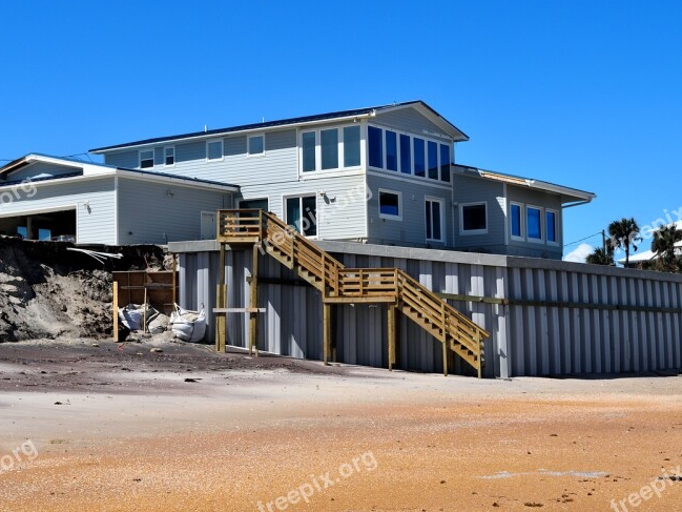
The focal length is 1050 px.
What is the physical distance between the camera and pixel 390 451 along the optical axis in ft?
41.9

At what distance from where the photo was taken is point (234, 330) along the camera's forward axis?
34.3 metres

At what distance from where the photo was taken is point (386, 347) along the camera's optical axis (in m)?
31.6

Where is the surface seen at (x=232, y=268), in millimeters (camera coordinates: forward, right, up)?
(34440, -3548, -413)

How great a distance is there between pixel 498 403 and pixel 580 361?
1294cm

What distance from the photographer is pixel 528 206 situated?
42.6 m

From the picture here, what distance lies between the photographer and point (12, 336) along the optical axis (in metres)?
31.1

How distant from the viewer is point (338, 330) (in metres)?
32.5

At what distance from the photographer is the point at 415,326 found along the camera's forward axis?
31238 mm

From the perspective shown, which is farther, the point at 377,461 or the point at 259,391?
the point at 259,391

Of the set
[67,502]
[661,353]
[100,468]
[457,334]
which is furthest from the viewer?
[661,353]

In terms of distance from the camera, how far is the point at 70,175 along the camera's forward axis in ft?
131

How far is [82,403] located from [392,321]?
13.7m

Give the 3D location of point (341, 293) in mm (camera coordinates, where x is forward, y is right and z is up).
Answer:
(31237, 0, -1125)

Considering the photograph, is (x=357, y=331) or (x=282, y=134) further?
(x=282, y=134)

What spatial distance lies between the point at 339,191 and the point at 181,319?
8180mm

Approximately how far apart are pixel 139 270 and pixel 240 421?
796 inches

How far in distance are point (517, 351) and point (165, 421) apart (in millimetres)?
16121

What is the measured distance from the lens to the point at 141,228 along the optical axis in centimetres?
3885

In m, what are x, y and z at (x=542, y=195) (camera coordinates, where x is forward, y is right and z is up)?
(43.62, 8.38, 2.53)

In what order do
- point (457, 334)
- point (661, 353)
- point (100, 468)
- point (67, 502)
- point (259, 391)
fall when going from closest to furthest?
1. point (67, 502)
2. point (100, 468)
3. point (259, 391)
4. point (457, 334)
5. point (661, 353)

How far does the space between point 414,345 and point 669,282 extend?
12326 mm

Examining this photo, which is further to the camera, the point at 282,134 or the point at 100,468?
the point at 282,134
